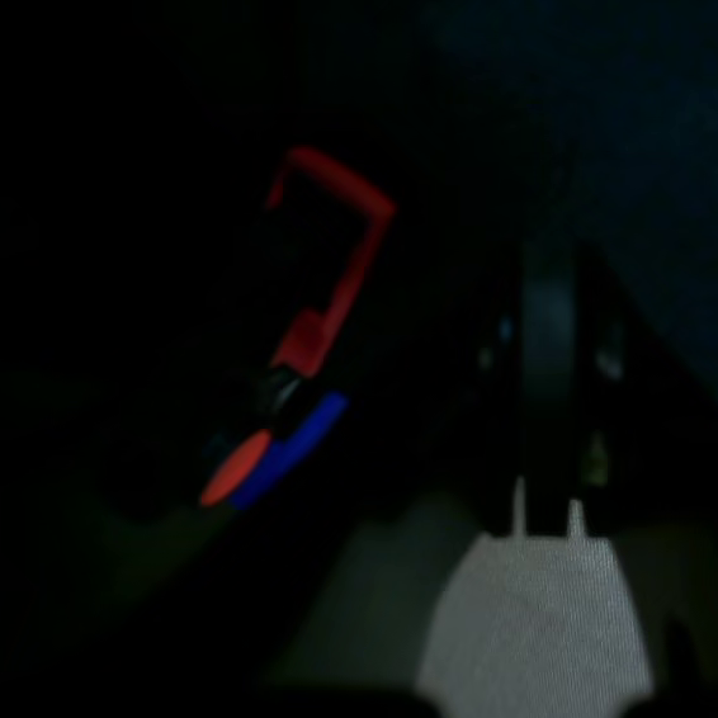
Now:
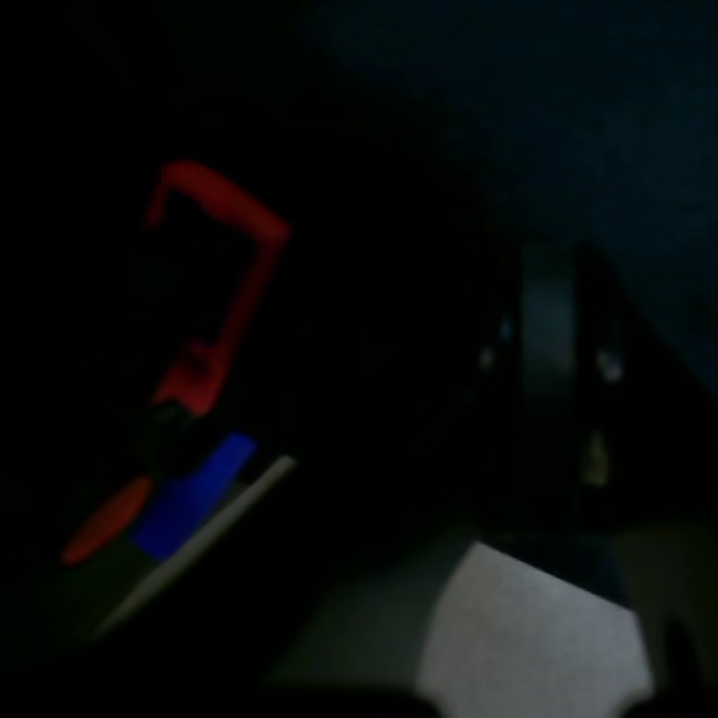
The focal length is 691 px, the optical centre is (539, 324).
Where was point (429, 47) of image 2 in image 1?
[521, 39]
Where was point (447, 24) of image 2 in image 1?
[538, 18]
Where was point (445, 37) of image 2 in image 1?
[537, 29]
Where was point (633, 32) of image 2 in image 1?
[712, 20]
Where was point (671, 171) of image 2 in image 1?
out of view
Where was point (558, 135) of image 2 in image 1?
[641, 116]
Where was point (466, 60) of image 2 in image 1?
[555, 50]
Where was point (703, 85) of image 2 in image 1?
out of view
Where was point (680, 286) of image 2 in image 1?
out of view
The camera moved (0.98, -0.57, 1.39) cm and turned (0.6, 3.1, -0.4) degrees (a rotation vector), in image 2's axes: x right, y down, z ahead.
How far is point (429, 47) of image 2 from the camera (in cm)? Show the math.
Same point in image 1: (521, 39)
Lens distortion: small
With the camera's turn undone = (521, 39) rotated by (-0.6, -3.1, 0.4) degrees = (486, 46)
Parallax in x = 486 - 429 = 57 px
Pixels from centre = 486 - 539 = -53 px
Depth = (focal length * move right - pixels from centre * move ahead) / parallax = (691 * 0.98 - (-53) * 1.39) / 57 = (677.18 - (-73.67)) / 57 = 750.85 / 57 = 13.2 cm
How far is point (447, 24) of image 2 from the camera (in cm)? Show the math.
Same point in image 1: (538, 18)
Lens distortion: small
With the camera's turn undone = (538, 18) rotated by (-0.6, -3.1, 0.4) degrees = (503, 26)
Parallax in x = 503 - 447 = 56 px
Pixels from centre = 503 - 539 = -36 px
Depth = (focal length * move right - pixels from centre * move ahead) / parallax = (691 * 0.98 - (-36) * 1.39) / 56 = (677.18 - (-50.04)) / 56 = 727.22 / 56 = 13.0 cm
